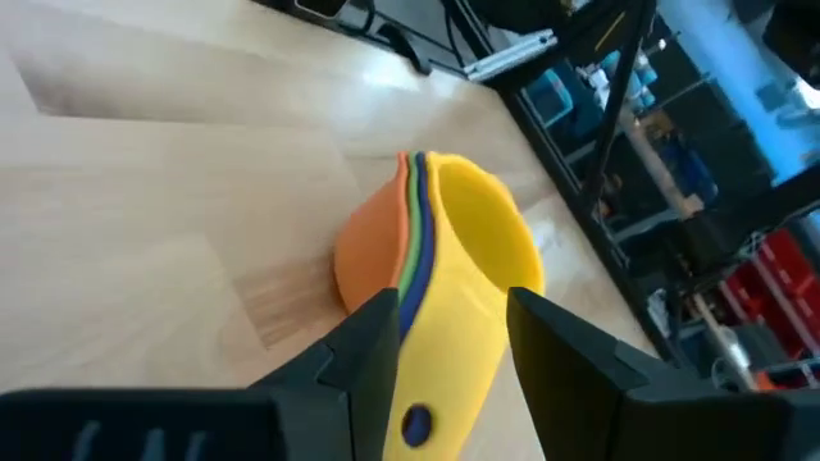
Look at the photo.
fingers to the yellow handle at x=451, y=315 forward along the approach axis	0.9 cm.
